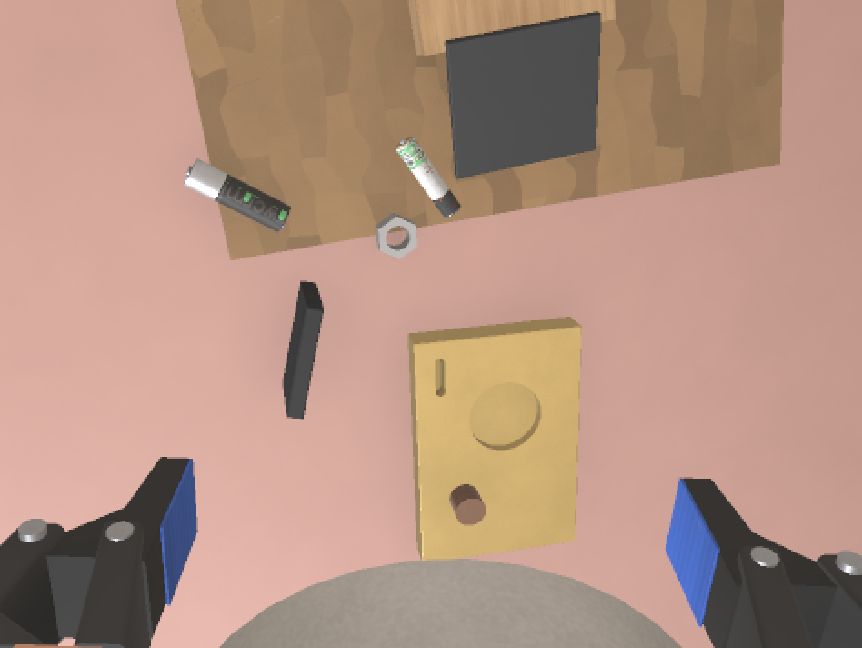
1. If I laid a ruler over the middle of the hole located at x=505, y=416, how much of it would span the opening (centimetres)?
~4.1 centimetres
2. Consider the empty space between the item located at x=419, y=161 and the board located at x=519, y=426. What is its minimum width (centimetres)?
~6.4 centimetres
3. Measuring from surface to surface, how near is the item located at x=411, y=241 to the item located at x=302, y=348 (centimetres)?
~3.7 centimetres
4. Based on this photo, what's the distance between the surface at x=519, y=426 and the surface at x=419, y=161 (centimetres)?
~16.1 centimetres
